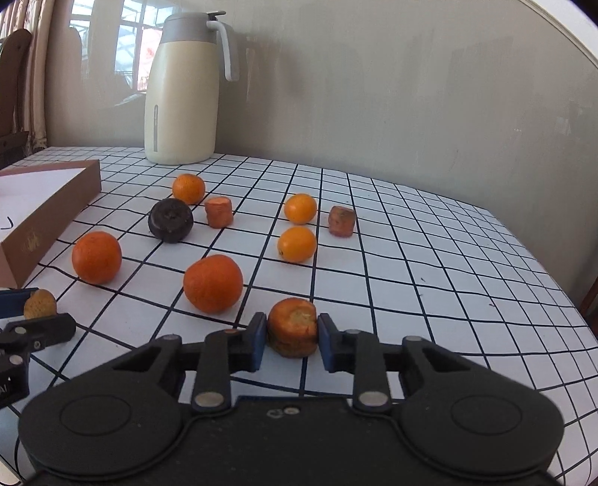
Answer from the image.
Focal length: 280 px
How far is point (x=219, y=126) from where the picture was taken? The depth is 511 millimeters.
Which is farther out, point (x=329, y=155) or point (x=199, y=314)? Probably point (x=329, y=155).
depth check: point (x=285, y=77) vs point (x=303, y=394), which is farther It's point (x=285, y=77).
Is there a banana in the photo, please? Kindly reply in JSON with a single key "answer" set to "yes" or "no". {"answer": "no"}
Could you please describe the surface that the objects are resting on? The objects are on a table covered with a white cloth patterned with a dark grid.
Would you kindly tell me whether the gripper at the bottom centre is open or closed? Closed around an object
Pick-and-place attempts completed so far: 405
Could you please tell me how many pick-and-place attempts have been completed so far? So far, 405 pick-and-place attempts have been completed.
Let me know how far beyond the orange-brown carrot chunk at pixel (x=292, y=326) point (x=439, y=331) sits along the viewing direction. About 38 millimeters further away.
